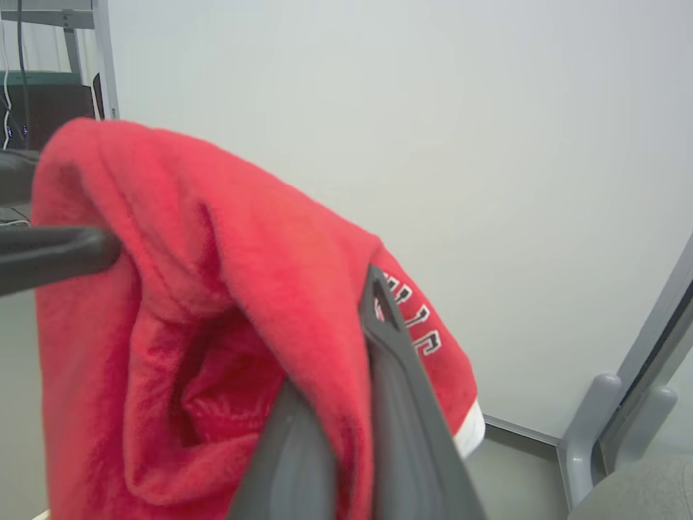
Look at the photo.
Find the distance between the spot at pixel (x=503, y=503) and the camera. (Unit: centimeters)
57.1 centimeters.
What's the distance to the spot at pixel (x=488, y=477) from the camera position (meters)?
It's 0.608 meters away.
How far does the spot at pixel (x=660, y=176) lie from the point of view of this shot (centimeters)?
40.9 centimeters, roughly.
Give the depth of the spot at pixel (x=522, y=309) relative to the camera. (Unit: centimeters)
I'd estimate 53.6 centimeters.
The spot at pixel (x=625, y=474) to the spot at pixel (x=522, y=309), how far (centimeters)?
I get 24.7 centimeters.
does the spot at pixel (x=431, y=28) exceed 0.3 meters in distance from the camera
Yes
